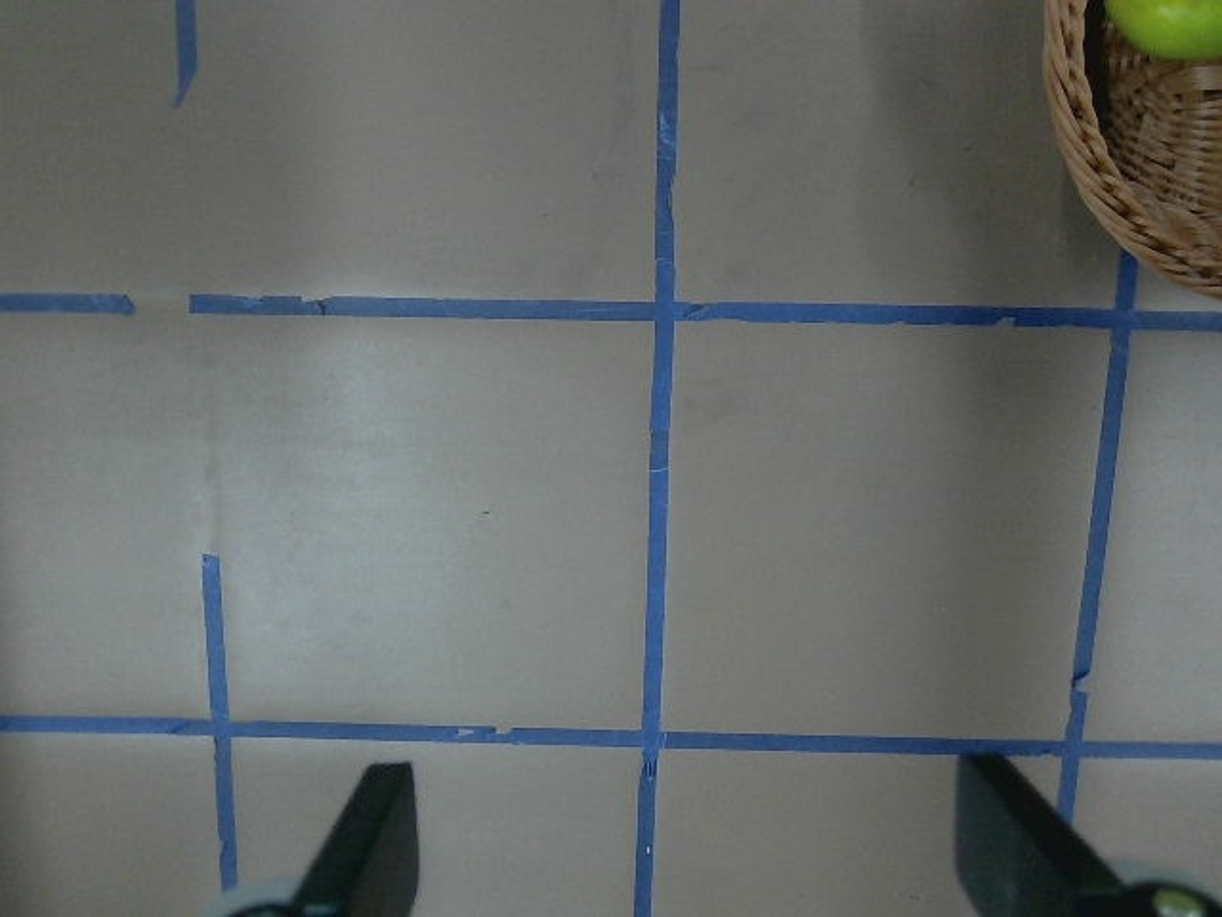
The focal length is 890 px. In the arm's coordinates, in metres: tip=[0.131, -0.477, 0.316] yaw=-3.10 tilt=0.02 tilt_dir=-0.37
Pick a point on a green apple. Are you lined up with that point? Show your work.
Green apple: at (1177, 29)
Going straight down, the gripper lands at: (651, 505)
Error right in the image ≈ 0.225 m
Error up in the image ≈ 0.212 m
Image right, in the arm's axes = (cos(yaw), sin(yaw)) = (cos(-3.10), sin(-3.10)) = (-0.999, -0.042)
Image up, in the arm's axes = (-sin(yaw), cos(yaw)) = (0.042, -0.999)
Move = error right × image right + error up × image up = 0.225 × (-0.999, -0.042) + 0.212 × (0.042, -0.999) = (-0.216, -0.221) m
Target = tip + move = (0.131, -0.477) + (-0.216, -0.221) = (-0.085, -0.698) m
Length of the move = √((-0.216)² + (-0.221)²) = 0.309 m
Lined up (within 0.02 m)? 0.309 ≥ 0.02, so no
